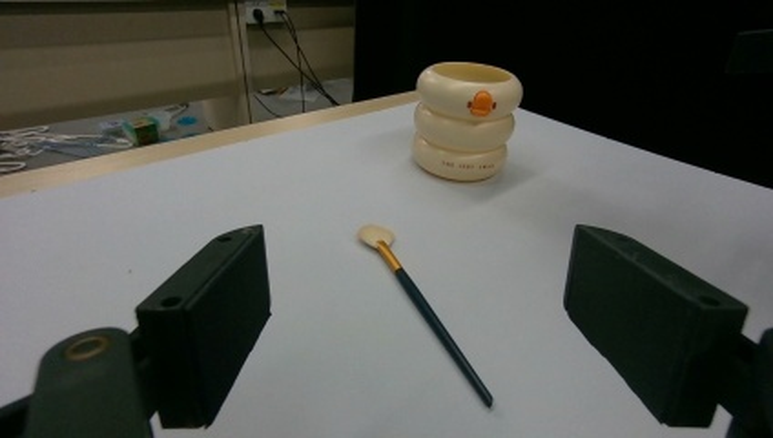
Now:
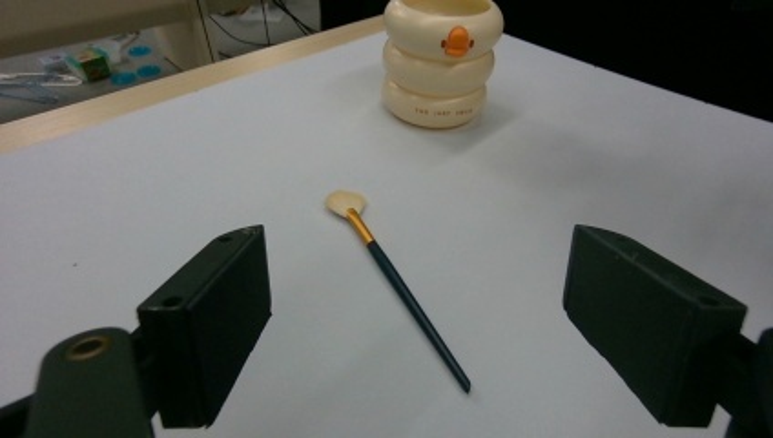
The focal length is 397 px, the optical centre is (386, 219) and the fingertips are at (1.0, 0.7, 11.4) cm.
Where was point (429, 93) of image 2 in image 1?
[455, 148]
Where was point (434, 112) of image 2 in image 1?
[460, 165]
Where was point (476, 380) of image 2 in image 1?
[498, 396]
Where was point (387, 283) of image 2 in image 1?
[413, 305]
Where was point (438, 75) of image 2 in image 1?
[464, 132]
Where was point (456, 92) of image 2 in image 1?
[480, 148]
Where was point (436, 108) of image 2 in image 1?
[461, 162]
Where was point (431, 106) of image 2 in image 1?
[456, 160]
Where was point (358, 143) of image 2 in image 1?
[388, 189]
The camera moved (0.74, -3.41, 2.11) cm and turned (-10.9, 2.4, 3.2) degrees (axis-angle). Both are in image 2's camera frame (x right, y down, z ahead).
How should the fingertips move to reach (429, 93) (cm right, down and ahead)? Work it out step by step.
In image 1: (455, 148)
Lens distortion: small
Without the rotation = (455, 148) rotated by (10.9, -2.4, -3.2) degrees = (435, 63)
Parallax in y = 63 - 93 = -30 px
Pixels from centre = 63 - 219 = -156 px
Depth = (focal length · move down - pixels from centre · move ahead) / parallax = (397 · (-3.41) - (-156) · 2.11) / (-30) = (-1353.77 - (-329.16)) / (-30) = -1024.61 / (-30) = 34.2 cm
Right of the camera = (x - centre x) · depth / focal length = (429 - 386) · 34.2 / 397 = 3.7 cm
Down from the camera = (y - centre y) · depth / focal length = (93 - 219) · 34.2 / 397 = -10.9 cm
Offset = (right, down, depth) - fingertips = (3.7, -10.9, 34.2) - (1.0, 0.7, 11.4) = (2.7, -11.6, 22.8) cm
Would the fingertips close on that exact spot? no
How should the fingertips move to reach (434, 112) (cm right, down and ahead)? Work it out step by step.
In image 1: (460, 165)
Lens distortion: small
Without the rotation = (460, 165) rotated by (10.9, -2.4, -3.2) degrees = (440, 82)
Parallax in y = 82 - 112 = -30 px
Pixels from centre = 82 - 219 = -137 px
Depth = (focal length · move down - pixels from centre · move ahead) / parallax = (397 · (-3.41) - (-137) · 2.11) / (-30) = (-1353.77 - (-289.07)) / (-30) = -1064.7 / (-30) = 35.5 cm
Right of the camera = (x - centre x) · depth / focal length = (434 - 386) · 35.5 / 397 = 4.3 cm
Down from the camera = (y - centre y) · depth / focal length = (112 - 219) · 35.5 / 397 = -9.6 cm
Offset = (right, down, depth) - fingertips = (4.3, -9.6, 35.5) - (1.0, 0.7, 11.4) = (3.3, -10.3, 24.1) cm
Would the fingertips close on that exact spot? no
